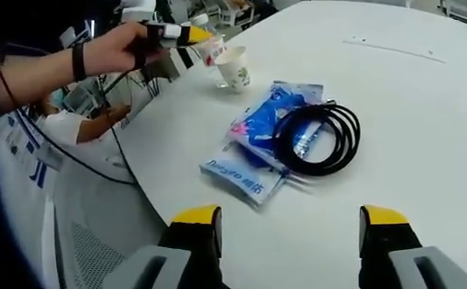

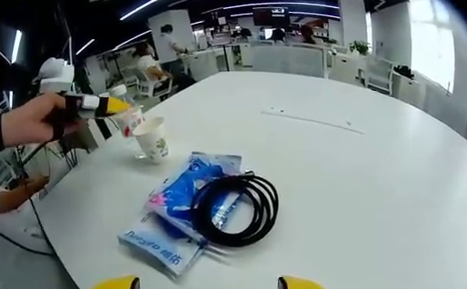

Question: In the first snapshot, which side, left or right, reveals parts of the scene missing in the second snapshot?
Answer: Left

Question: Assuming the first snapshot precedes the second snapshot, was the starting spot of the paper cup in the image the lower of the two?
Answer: No

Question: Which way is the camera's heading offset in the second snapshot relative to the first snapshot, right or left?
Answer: Right

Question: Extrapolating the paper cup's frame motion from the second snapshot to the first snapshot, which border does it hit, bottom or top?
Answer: Top

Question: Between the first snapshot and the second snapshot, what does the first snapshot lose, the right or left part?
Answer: Right

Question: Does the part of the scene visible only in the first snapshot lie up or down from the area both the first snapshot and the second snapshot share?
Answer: Down

